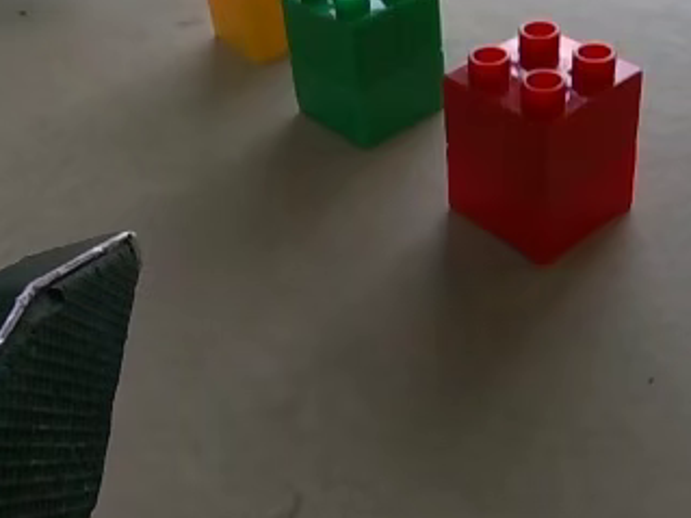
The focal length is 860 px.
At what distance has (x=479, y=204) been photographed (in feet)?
0.652

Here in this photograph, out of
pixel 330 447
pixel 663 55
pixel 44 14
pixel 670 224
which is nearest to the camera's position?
pixel 330 447

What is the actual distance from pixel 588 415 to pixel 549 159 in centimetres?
5.0

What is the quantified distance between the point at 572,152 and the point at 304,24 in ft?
0.280

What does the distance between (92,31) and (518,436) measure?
221 millimetres

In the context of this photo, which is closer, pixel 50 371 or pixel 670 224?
pixel 50 371

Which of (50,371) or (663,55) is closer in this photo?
(50,371)

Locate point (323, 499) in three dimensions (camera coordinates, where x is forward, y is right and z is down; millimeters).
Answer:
(157, -4, 42)

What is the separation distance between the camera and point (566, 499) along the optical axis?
0.494 ft

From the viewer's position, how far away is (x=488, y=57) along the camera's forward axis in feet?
0.604

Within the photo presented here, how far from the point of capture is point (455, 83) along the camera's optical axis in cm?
18.4

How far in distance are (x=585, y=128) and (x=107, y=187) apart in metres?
0.129

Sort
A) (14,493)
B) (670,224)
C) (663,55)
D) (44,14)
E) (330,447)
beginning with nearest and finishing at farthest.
1. (14,493)
2. (330,447)
3. (670,224)
4. (663,55)
5. (44,14)

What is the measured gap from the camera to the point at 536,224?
7.30 inches

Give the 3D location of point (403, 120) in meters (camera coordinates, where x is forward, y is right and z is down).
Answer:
(0.237, 0.016, -0.039)

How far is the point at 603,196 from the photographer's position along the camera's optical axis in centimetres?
19.2

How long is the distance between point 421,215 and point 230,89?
8.9 centimetres

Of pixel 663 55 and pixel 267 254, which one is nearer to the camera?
pixel 267 254

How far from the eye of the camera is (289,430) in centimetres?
16.9

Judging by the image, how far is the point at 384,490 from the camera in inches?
6.18

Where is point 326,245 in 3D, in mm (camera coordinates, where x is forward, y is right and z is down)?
(207, -5, -3)

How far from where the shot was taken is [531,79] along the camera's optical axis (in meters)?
0.173

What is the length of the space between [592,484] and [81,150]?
0.168m
